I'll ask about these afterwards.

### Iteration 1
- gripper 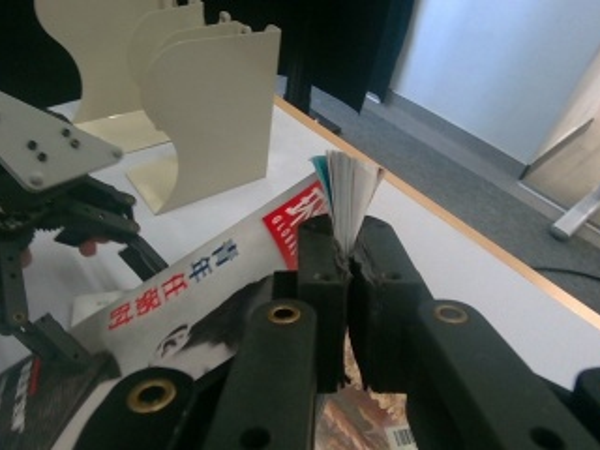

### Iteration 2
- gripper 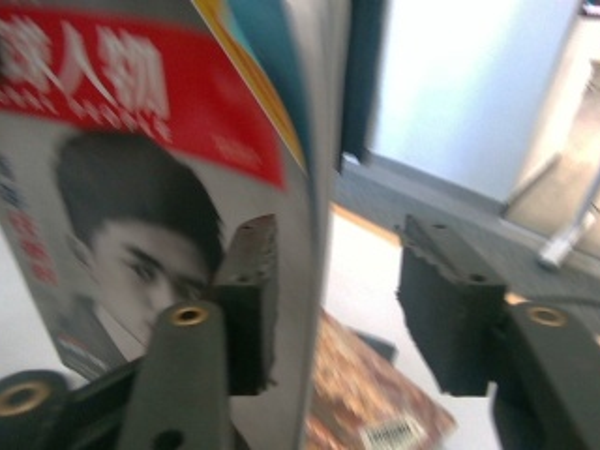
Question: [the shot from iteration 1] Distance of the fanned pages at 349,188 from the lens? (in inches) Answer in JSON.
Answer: {"result_in": 4.0}

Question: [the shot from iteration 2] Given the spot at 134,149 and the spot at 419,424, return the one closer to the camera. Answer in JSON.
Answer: {"result": "spot at 134,149"}

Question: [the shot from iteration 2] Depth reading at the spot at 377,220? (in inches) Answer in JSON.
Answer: {"result_in": 69.2}

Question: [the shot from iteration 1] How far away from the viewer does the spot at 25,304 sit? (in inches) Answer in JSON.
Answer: {"result_in": 8.9}

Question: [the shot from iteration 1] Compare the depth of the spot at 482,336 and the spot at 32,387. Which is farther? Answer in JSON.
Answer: {"result": "spot at 32,387"}

